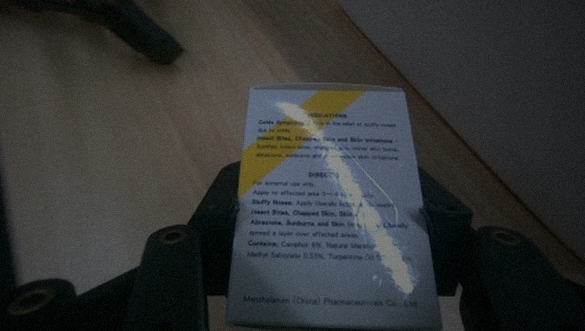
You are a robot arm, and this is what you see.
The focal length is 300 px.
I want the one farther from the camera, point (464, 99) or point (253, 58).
point (253, 58)
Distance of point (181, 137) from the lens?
6.6 in
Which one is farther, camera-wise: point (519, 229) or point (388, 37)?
point (388, 37)
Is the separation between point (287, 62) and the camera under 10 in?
yes
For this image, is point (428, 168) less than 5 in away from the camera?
no
